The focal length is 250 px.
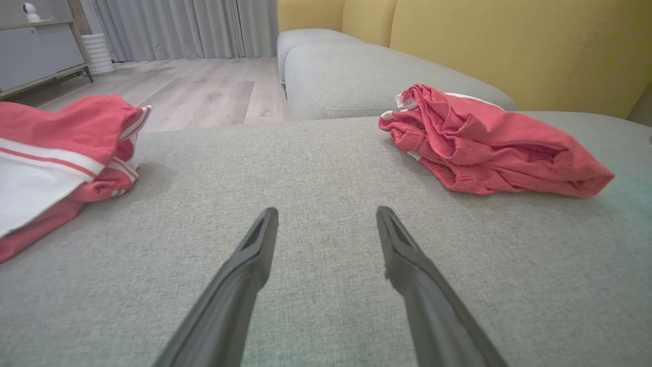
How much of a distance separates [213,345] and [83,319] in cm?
13.4

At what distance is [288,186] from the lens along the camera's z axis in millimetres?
218

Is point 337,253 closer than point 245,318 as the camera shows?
No

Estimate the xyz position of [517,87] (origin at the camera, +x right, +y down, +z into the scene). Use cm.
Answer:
(53.2, -30.0, 67.6)

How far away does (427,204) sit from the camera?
0.198m

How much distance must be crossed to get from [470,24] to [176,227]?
106.9 centimetres

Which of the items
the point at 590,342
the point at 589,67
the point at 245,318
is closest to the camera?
the point at 245,318

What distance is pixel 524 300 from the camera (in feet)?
0.458

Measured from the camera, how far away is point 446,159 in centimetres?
20.2

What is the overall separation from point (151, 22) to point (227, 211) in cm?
384.7

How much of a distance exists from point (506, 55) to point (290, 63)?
2.840ft

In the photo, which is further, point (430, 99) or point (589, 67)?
point (589, 67)

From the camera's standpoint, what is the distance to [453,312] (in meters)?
0.061

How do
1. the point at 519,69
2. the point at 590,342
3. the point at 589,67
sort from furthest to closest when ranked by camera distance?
the point at 519,69 > the point at 589,67 > the point at 590,342

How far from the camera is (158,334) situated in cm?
12.5

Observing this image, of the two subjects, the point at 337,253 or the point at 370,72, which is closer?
the point at 337,253

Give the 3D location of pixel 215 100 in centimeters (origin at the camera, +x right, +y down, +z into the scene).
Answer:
(-75.0, -64.6, 167.4)

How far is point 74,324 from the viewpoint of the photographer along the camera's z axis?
4.99 inches

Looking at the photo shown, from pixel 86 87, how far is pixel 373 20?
2347mm

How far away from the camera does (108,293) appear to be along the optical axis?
0.140 metres

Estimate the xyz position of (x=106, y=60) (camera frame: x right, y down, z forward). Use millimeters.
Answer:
(-2144, -1319, 2317)

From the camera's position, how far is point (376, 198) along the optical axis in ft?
0.671

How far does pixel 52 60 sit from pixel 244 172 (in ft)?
8.561
